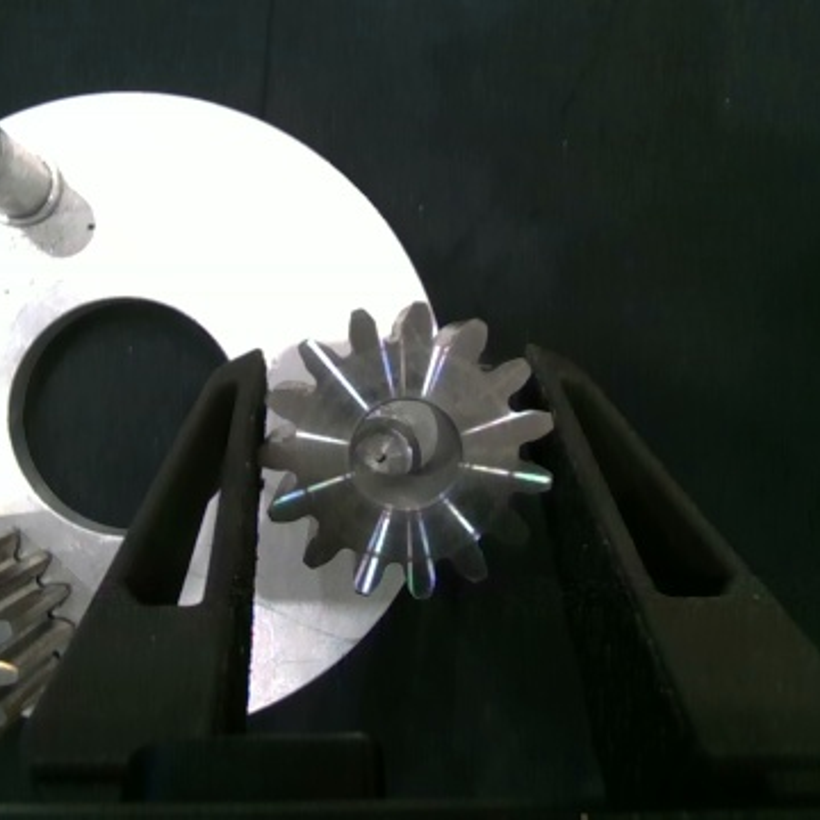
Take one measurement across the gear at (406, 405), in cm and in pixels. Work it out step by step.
True size ≈ 3.7 cm
Opposite edges: (406, 310), (406, 577)
Apparent size = 577 - 310 = 267 px
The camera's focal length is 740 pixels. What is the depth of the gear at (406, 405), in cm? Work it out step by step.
Distance = focal length · true size / apparent size = 740 · 3.7 / 267 = 10.3 cm
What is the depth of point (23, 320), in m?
0.154
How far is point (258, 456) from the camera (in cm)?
10.2
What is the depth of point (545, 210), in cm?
15.6
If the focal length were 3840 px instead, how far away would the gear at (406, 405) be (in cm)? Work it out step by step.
Distance = focal length · true size / apparent size = 3840 · 3.7 / 267 = 53.2 cm
